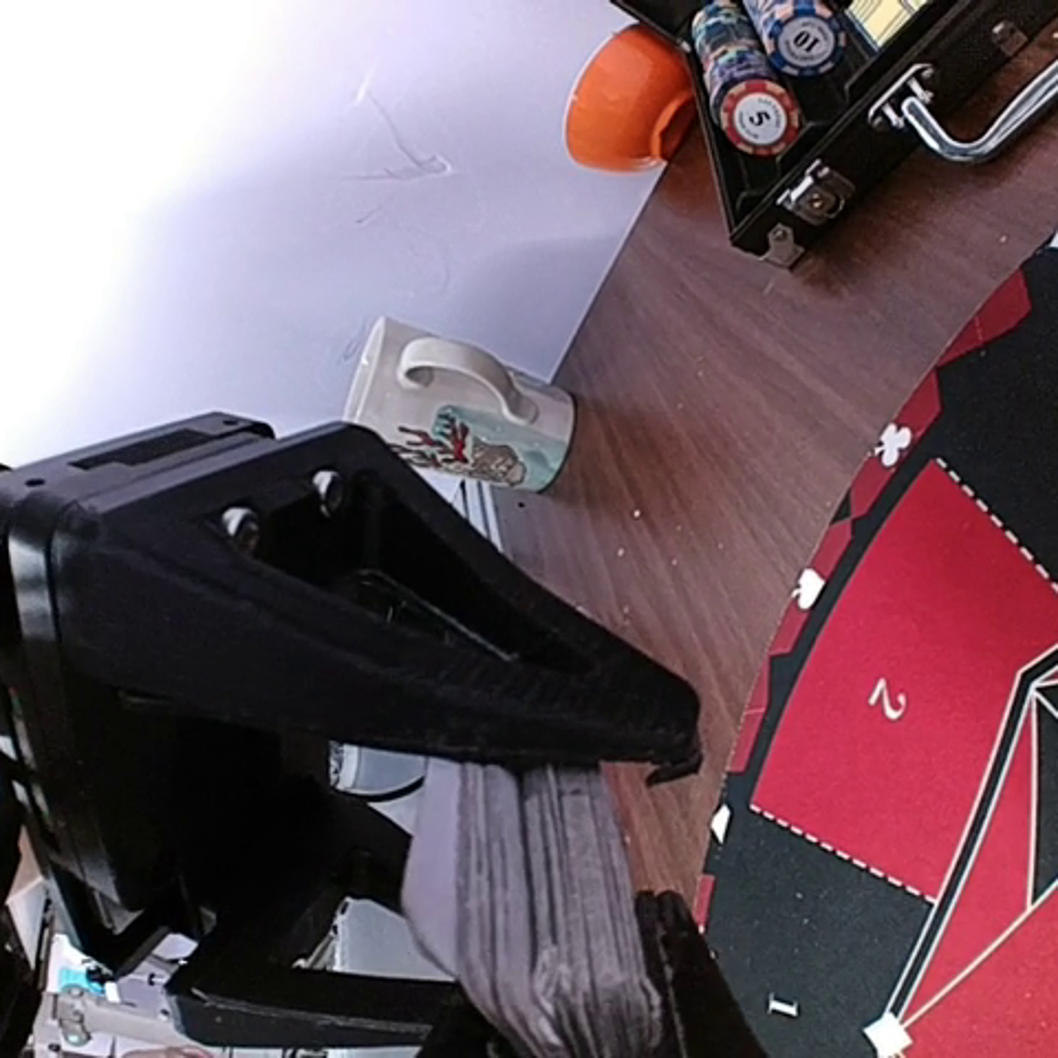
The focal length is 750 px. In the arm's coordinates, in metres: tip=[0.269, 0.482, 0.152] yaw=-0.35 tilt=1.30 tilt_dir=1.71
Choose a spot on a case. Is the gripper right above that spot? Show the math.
Case: pixel (918, 56)
Spot straight below the gripper: (1054, 887)
Offset right in the image ≈ 0.083 m (as if seen from straight overhead; perspective puts the point's pixel left of the landing spot)
Offset up in the image ≈ 0.257 m
Image right, in the arm's axes = (cos(yaw), sin(yaw)) = (cos(-0.35), sin(-0.35)) = (0.939, -0.343)
Image up, in the arm's axes = (-sin(yaw), cos(yaw)) = (0.343, 0.939)
Move = offset right × image right + offset up × image up = 0.083 × (0.939, -0.343) + 0.257 × (0.343, 0.939) = (0.166, 0.213) m
Target = tip + move = (0.269, 0.482) + (0.166, 0.213) = (0.435, 0.695) m
Length of the move = √(0.166² + 0.213²) = 0.270 m
Lined up (within 0.02 m)? 0.270 ≥ 0.02, so no
